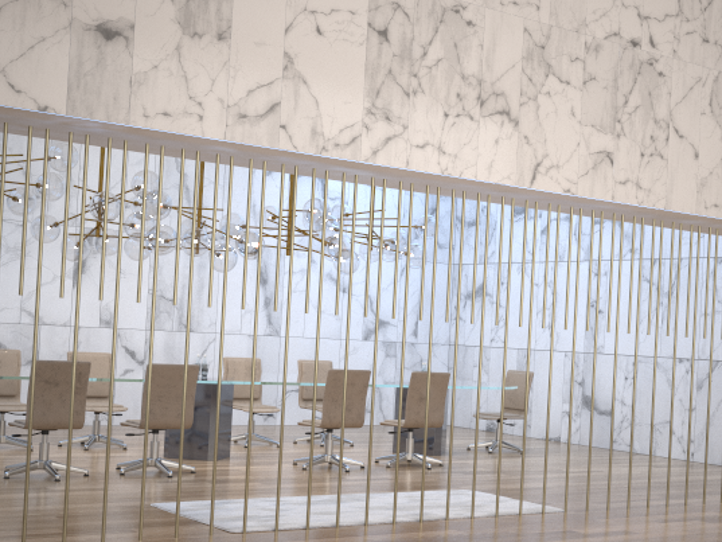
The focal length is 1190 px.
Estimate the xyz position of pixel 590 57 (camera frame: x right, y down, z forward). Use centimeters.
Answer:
(179, -166, 923)

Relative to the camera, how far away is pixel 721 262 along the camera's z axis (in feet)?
46.4

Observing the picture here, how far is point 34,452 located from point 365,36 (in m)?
6.14

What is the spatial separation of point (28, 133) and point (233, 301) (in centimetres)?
942

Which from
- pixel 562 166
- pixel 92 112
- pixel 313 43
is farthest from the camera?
pixel 562 166

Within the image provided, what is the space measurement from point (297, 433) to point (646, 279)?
16.2ft

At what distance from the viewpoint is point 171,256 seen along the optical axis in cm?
1598

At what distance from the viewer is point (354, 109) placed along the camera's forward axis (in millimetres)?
8022

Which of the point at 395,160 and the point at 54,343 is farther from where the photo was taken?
the point at 54,343

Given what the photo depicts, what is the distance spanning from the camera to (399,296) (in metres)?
18.0

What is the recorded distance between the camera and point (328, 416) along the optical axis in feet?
38.0

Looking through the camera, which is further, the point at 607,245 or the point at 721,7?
the point at 607,245

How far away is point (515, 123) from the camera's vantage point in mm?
8804

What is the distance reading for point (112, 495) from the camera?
9.30m

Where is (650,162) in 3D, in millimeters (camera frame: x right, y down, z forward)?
(2348, -886, 9591)

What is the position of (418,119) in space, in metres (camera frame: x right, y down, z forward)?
(0.40, -1.05, 8.31)

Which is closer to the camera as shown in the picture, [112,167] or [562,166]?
[562,166]

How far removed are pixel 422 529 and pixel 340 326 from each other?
918cm

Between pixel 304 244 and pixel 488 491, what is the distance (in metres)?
7.22

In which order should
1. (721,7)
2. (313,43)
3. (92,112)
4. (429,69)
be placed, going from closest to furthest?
(92,112), (313,43), (429,69), (721,7)

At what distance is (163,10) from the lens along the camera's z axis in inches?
287

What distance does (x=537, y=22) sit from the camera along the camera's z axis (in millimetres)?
8932

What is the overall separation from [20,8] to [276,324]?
1026cm
